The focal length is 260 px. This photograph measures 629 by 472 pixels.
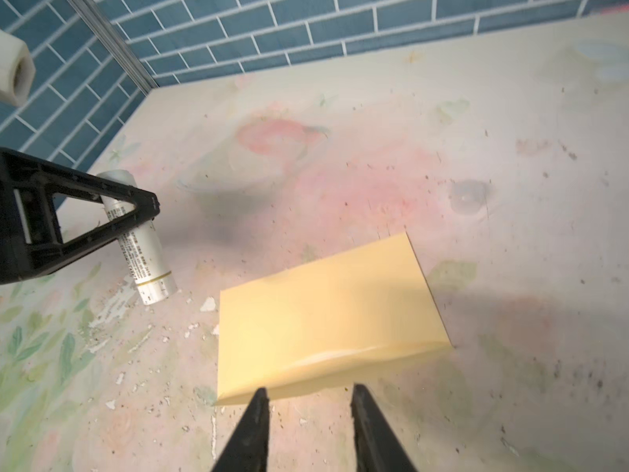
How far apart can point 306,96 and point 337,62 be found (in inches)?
3.50

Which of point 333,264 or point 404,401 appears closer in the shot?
point 404,401

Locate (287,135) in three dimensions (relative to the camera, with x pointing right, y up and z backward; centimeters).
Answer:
(-4.3, 15.0, -43.1)

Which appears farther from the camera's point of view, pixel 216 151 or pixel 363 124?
pixel 216 151

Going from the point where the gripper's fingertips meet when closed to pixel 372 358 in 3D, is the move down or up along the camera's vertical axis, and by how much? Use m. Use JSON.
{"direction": "down", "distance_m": 0.047}

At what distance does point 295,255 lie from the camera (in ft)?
1.018

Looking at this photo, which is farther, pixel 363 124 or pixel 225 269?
pixel 363 124

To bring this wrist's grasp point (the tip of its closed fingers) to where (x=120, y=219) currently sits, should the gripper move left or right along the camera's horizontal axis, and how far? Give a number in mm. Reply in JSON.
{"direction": "left", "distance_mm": 128}

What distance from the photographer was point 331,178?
0.354m

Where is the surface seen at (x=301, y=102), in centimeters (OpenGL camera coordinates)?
(-2.2, 21.2, -46.5)

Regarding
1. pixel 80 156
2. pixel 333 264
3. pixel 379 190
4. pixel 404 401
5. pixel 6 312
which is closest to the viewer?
pixel 404 401

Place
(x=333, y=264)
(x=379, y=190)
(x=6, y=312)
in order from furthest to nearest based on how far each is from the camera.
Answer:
(x=6, y=312)
(x=379, y=190)
(x=333, y=264)

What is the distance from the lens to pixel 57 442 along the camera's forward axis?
28.0 cm

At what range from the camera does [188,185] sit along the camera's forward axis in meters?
0.445

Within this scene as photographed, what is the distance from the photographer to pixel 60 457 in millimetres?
270

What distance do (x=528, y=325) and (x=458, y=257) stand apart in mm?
72

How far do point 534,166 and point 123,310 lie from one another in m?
0.513

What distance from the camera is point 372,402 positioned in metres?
0.082

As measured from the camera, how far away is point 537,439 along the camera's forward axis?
179 millimetres

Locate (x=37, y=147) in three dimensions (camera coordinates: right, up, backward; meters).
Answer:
(-0.586, 0.175, -0.555)

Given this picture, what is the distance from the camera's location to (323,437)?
213 millimetres

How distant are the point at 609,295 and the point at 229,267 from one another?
1.165ft

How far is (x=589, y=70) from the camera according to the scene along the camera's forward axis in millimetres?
319

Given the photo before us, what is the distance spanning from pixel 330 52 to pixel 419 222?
0.421 meters

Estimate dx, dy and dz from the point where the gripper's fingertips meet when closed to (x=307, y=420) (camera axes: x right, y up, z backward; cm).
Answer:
(-0.3, -9.4, -13.0)

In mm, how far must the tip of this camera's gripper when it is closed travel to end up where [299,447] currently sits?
164

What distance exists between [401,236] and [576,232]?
143mm
